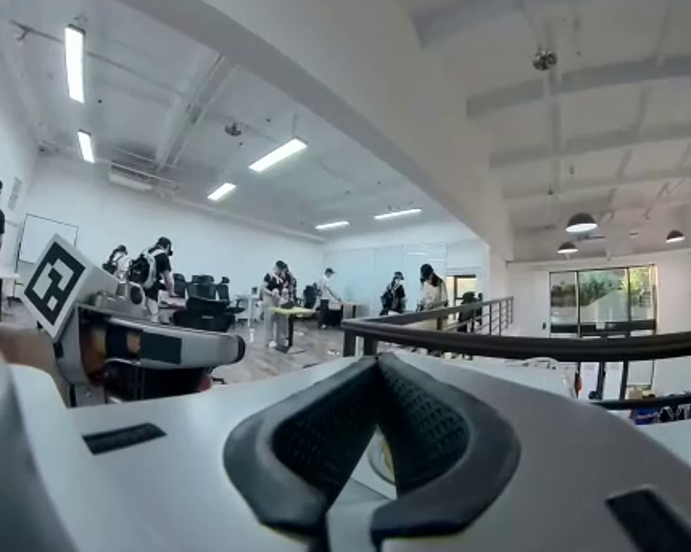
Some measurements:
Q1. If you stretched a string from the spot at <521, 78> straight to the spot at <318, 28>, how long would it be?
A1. About 2.76 m.

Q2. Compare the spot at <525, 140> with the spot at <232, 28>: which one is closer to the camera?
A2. The spot at <232, 28>.

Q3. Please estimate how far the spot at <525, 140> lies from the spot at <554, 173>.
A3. About 1.22 m.

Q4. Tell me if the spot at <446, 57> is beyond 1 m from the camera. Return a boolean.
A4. True

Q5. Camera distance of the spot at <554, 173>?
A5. About 3.46 m.

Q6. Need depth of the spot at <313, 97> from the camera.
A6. About 1.10 m.

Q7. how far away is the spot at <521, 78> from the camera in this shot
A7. About 1.89 m.

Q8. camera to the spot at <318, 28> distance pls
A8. About 0.90 m.

